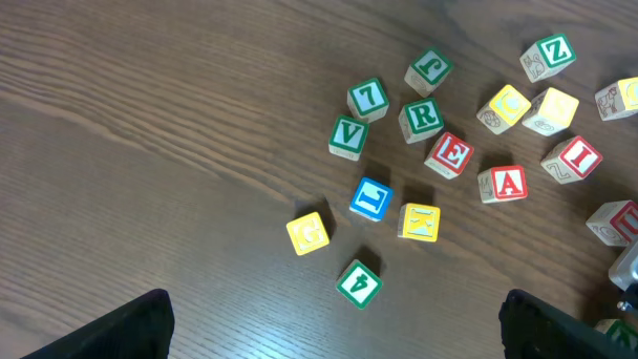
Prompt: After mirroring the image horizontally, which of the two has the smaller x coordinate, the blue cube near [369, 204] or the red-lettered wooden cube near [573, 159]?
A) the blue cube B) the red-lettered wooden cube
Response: B) the red-lettered wooden cube

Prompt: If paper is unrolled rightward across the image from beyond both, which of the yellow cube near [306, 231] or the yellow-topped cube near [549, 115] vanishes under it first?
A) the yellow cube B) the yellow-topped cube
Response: A) the yellow cube

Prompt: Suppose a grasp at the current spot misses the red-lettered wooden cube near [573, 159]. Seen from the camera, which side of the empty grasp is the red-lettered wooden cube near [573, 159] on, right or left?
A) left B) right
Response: B) right

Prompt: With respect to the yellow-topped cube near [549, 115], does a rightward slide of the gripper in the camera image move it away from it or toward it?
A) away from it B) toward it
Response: B) toward it

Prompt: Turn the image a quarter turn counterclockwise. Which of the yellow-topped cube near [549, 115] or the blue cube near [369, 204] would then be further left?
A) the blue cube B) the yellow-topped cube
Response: B) the yellow-topped cube

